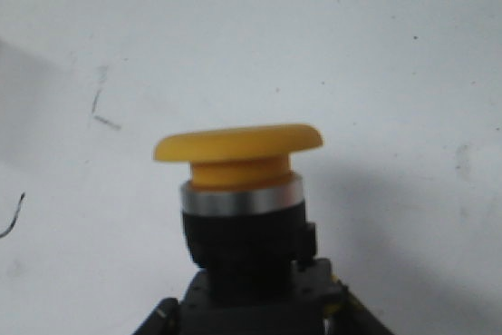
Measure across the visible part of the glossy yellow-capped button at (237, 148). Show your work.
Real span ≈ 1.2 cm
Endpoints: (236, 128), (241, 187)
Span in pixels = sqrt((241 - 236)^2 + (187 - 128)^2) = 59 px
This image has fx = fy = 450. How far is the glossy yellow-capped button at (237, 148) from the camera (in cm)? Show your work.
Depth = focal length * real span / span in pixels = 450 * 1.2 / 59 = 9.2 cm
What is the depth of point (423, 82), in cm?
20.7
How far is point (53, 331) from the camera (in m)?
0.258
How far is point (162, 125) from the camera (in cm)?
23.8
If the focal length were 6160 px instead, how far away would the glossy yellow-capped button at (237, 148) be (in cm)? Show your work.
Depth = focal length * real span / span in pixels = 6160 * 1.2 / 59 = 125.3 cm
